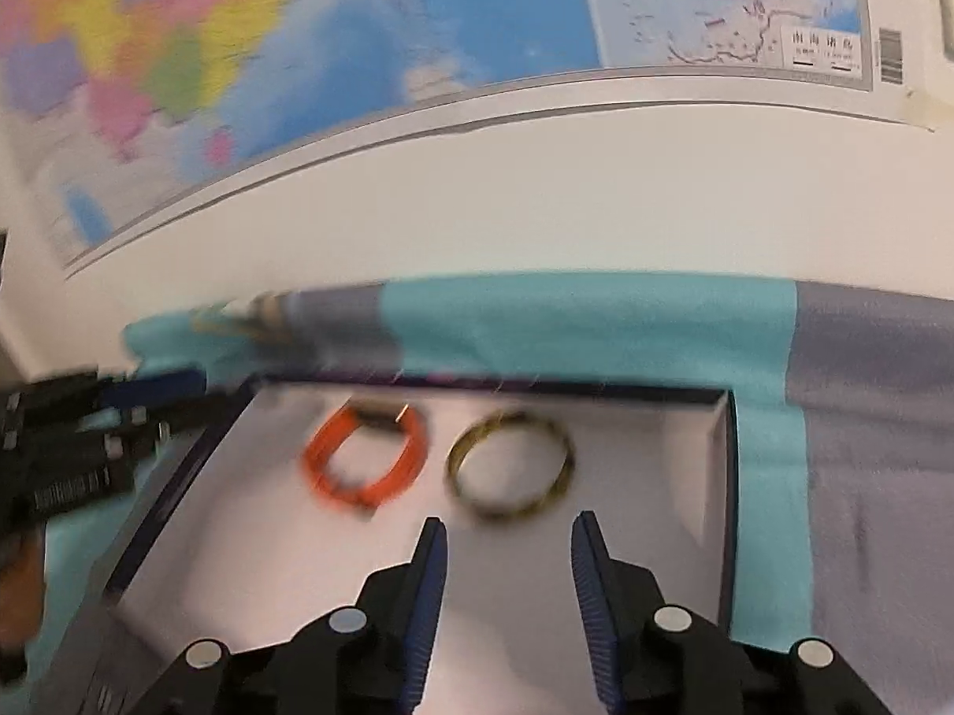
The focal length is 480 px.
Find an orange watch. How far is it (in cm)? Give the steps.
Location: (356, 416)
Endpoints: (324, 498), (414, 407)
Size in the image = √((414 − 324)² + (498 − 407)²) = 128 px
True size ≈ 6.6 cm
Distance from the camera = focal length × true size / size in the image = 480 × 6.6 / 128 = 24.8 cm
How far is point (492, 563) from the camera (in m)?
0.198
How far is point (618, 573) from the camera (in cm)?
9.3
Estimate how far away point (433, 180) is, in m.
0.258
